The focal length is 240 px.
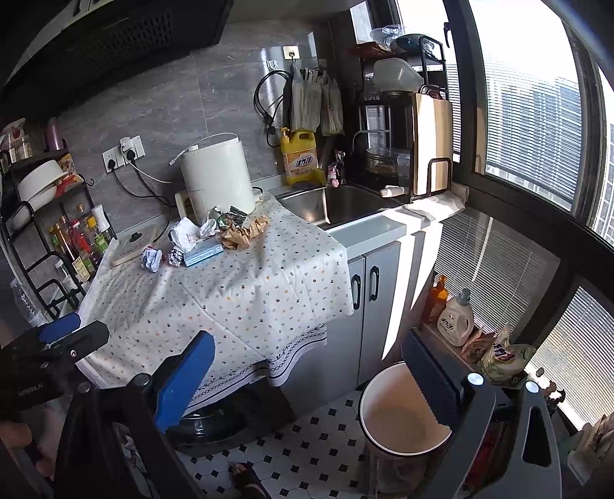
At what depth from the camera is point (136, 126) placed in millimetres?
594

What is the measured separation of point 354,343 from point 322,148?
791 mm

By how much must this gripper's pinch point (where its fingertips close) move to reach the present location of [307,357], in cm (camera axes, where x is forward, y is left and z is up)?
(57.0, -0.1, -25.9)

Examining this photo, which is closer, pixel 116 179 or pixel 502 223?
pixel 502 223

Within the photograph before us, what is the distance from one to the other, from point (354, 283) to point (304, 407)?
68.0cm

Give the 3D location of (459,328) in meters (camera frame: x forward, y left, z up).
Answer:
(0.772, -0.609, -0.261)

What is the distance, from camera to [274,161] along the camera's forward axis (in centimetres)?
91.9

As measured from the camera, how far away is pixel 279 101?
0.785 m

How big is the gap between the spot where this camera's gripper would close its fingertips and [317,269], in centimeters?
37.2

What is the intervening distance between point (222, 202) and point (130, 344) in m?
0.474

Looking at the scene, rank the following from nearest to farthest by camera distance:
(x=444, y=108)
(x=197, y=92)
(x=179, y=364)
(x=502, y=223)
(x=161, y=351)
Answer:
(x=179, y=364) < (x=161, y=351) < (x=444, y=108) < (x=502, y=223) < (x=197, y=92)

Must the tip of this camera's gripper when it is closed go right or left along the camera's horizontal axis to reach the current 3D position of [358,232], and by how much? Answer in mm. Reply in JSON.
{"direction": "right", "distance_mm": 127}

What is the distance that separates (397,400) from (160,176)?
1125mm

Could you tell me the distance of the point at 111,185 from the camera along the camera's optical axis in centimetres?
65.1

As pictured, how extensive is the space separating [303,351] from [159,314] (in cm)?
40.3

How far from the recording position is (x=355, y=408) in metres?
1.020

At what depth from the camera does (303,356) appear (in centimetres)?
68.5

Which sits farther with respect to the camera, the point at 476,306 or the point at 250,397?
the point at 476,306

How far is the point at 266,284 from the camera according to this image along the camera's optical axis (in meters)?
0.465

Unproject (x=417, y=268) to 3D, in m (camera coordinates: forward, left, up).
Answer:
(0.721, -0.365, -0.017)

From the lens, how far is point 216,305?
434 mm

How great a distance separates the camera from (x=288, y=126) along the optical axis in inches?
33.25

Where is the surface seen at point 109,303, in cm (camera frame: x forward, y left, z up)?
(45.0, 51.6, -10.6)

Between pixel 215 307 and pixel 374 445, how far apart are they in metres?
0.429

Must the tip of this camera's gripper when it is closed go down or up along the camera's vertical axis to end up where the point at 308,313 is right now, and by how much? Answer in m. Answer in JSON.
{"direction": "down", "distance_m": 0.079}

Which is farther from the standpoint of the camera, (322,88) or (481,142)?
(322,88)

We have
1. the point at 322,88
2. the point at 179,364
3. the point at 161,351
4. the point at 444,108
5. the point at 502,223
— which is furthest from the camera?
the point at 322,88
